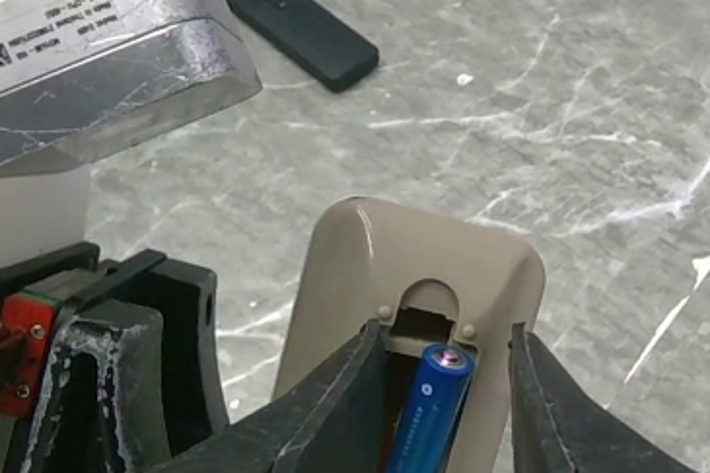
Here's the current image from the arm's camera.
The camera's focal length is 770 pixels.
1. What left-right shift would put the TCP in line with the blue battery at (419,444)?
0.4 centimetres to the left.
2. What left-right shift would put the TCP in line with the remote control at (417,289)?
0.5 centimetres to the left.
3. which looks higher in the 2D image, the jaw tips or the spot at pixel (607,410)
The jaw tips are higher in the 2D image.
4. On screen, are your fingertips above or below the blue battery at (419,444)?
In the picture, the fingertips are above the blue battery at (419,444).
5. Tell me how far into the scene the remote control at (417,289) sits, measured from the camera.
The camera is 15.0 centimetres from the remote control at (417,289).
